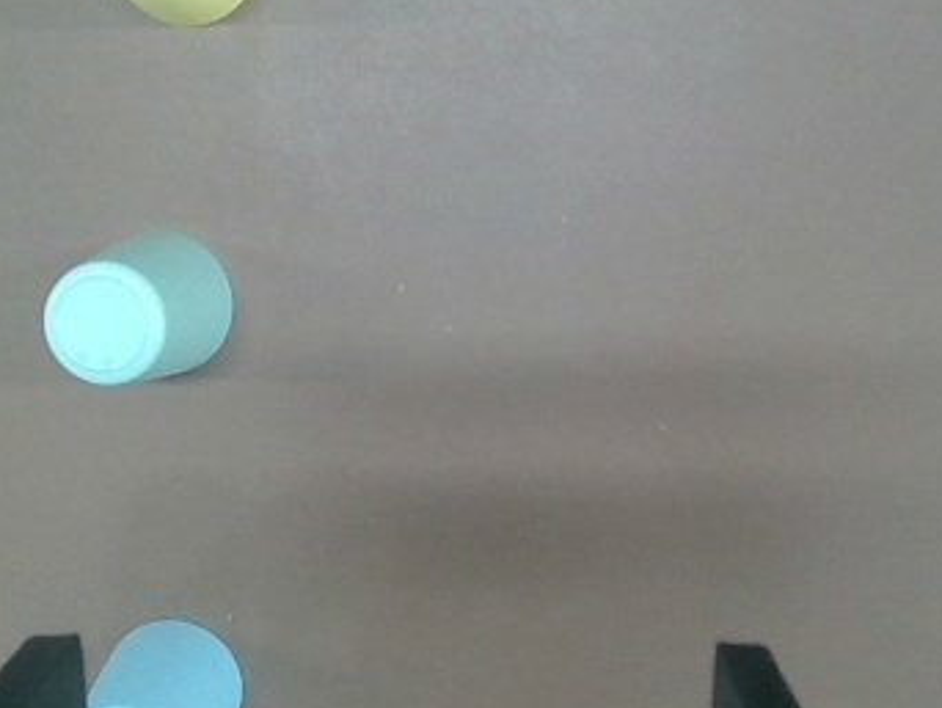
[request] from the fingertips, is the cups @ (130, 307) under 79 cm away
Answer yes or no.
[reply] yes
